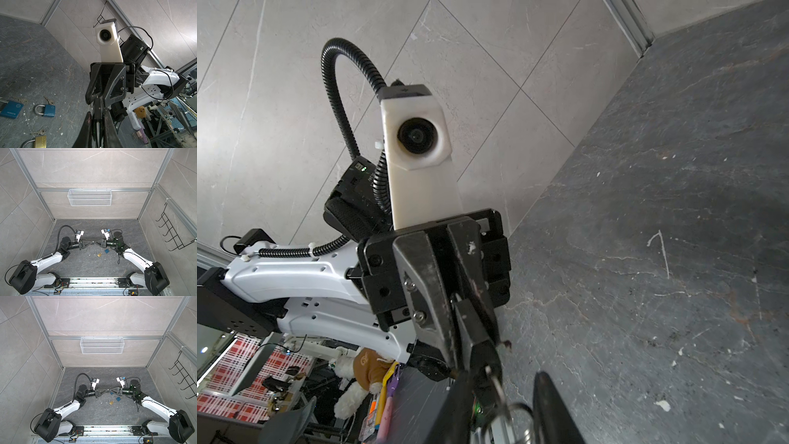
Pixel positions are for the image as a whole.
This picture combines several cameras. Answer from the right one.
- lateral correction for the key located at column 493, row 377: Left by 3 mm
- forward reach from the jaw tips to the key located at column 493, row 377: 6 mm
